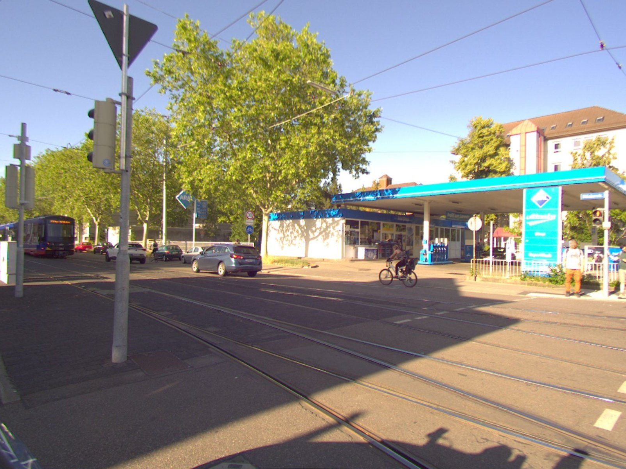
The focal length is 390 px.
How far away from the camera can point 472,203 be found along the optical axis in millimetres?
29769

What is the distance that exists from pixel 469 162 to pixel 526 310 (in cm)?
5081

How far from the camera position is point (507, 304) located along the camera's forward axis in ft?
34.1

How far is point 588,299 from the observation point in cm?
1258

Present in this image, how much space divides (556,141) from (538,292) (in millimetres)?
52829

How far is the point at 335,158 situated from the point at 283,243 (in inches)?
419

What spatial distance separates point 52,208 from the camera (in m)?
72.5

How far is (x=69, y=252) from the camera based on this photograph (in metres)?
31.1

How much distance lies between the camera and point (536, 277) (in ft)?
51.2

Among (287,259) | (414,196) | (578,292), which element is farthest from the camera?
(287,259)

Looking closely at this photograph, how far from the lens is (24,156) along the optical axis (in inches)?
403

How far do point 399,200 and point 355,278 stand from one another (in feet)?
35.1

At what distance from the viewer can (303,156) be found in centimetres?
2206

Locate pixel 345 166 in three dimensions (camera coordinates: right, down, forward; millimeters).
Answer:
(2268, -4655, 27626)

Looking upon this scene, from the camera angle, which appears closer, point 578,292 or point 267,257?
point 578,292

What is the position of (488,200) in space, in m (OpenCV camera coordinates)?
(12.21, -2.32, 27.38)

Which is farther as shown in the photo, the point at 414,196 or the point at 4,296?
the point at 414,196

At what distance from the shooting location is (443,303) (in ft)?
33.8

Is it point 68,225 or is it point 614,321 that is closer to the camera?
point 614,321

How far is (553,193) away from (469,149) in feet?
149

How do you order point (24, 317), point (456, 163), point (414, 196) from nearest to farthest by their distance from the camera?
1. point (24, 317)
2. point (414, 196)
3. point (456, 163)

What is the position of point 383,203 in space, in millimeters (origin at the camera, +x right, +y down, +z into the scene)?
(5481, -2338, 30579)

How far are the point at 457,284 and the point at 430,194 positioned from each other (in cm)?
957
